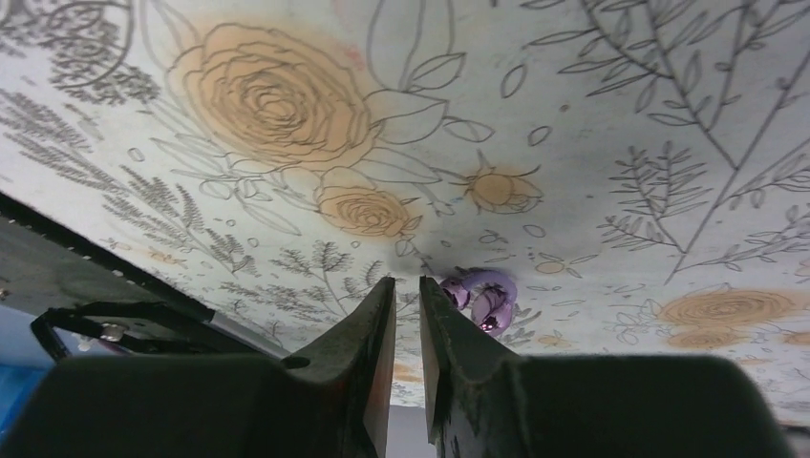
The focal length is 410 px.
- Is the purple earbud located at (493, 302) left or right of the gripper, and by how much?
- right 1.3in
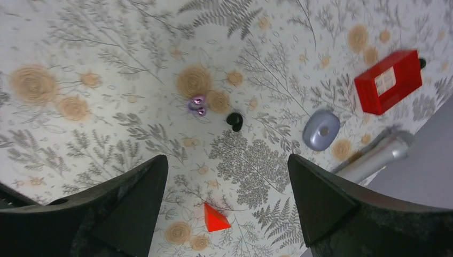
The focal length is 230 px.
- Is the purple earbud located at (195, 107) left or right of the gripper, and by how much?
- left 1.7in
